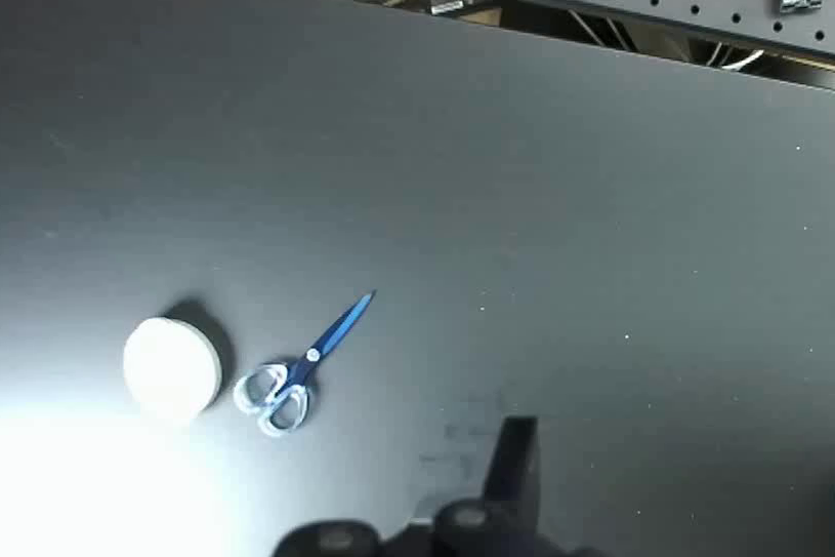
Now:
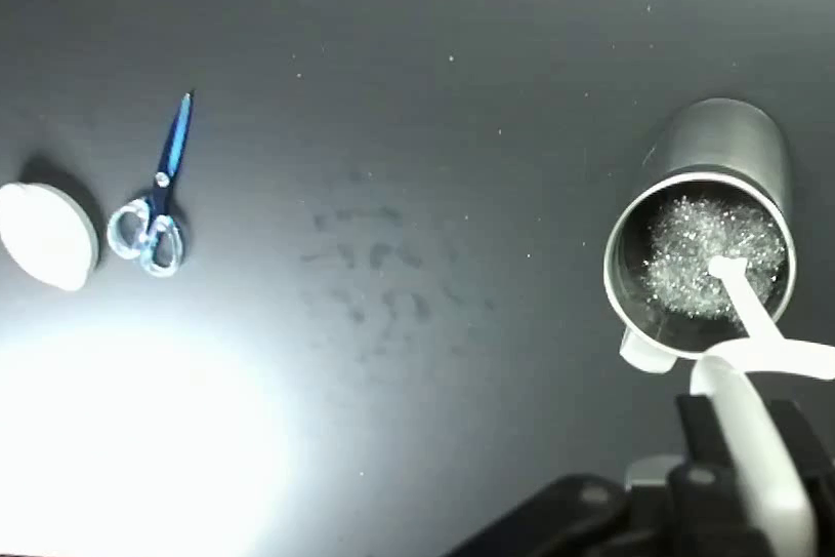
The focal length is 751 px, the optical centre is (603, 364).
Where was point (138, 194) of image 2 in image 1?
[281, 359]
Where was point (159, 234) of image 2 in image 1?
[287, 399]
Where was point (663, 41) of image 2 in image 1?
[816, 374]
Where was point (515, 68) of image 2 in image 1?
[681, 357]
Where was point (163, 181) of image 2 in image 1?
[313, 356]
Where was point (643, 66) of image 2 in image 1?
[794, 387]
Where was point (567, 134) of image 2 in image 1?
[709, 421]
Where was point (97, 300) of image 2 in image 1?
[193, 437]
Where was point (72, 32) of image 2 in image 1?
[278, 212]
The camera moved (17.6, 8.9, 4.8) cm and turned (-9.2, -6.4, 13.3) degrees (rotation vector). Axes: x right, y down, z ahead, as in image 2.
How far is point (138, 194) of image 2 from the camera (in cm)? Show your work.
Match in image 1: (281, 359)
Lens distortion: small
With the camera's turn undone = (281, 359) rotated by (9.2, 6.4, -13.3) degrees = (367, 304)
Disparity in x = 367 − 138 = 229 px
Pixels from centre = 367 − 603 = -236 px
Depth = (focal length × move right − pixels from centre × move ahead) / disparity = (751 × 17.6 − (-236) × 4.8) / 229 = (13217.6 − (-1132.8)) / 229 = 14350.4 / 229 = 62.7 cm
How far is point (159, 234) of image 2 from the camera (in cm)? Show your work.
Match in image 1: (287, 399)
Lens distortion: small
With the camera's turn undone = (287, 399) rotated by (9.2, 6.4, -13.3) degrees = (384, 340)
Disparity in x = 384 − 159 = 225 px
Pixels from centre = 384 − 603 = -219 px
Depth = (focal length × move right − pixels from centre × move ahead) / disparity = (751 × 17.6 − (-219) × 4.8) / 225 = (13217.6 − (-1051.2)) / 225 = 14268.8 / 225 = 63.4 cm
